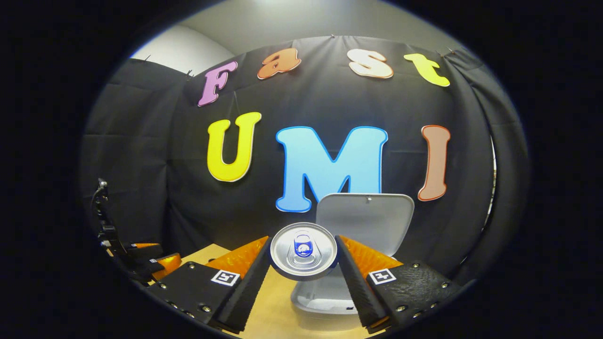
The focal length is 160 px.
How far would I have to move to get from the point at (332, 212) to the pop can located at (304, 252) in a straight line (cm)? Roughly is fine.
16

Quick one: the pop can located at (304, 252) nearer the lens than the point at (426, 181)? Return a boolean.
true

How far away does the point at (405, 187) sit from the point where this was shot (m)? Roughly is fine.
0.39

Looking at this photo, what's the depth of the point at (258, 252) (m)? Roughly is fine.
0.11

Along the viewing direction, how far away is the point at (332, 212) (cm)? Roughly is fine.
26

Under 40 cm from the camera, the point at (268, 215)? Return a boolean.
false

